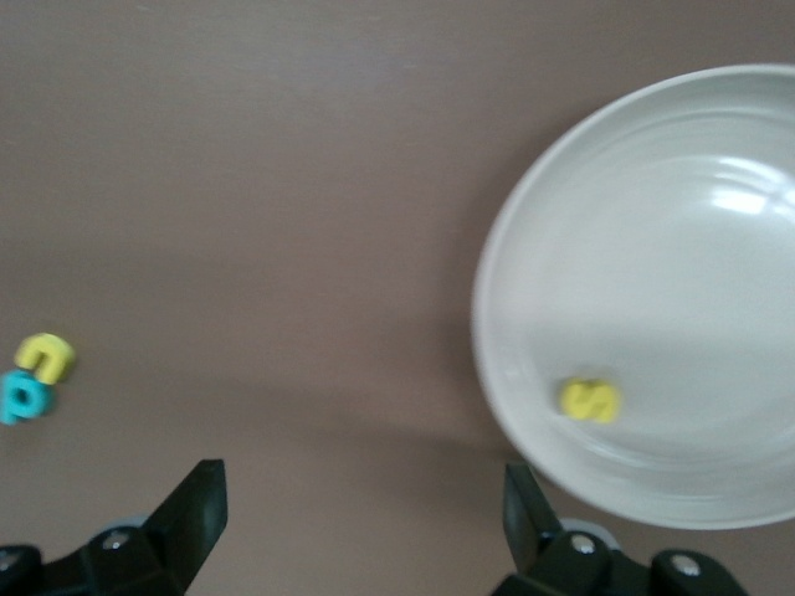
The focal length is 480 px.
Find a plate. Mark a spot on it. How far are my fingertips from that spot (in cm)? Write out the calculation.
Where the fingertips would meet: at (368, 474), depth ~ 16.4 cm
Plate: at (636, 270), depth ~ 22.0 cm
Forward = object depth - fingertip depth = 22.0 - 16.4 = 5.6 cm
Right of the fingertips ~ 11.9 cm
Down from the fingertips ~ -7.4 cm
Distance = sqrt(forward**2 + right**2 + down**2) = sqrt(5.6**2 + 11.9**2 + (-7.4)**2) = 15.1 cm
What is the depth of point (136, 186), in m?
0.247
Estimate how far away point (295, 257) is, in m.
0.244
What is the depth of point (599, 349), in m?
0.229
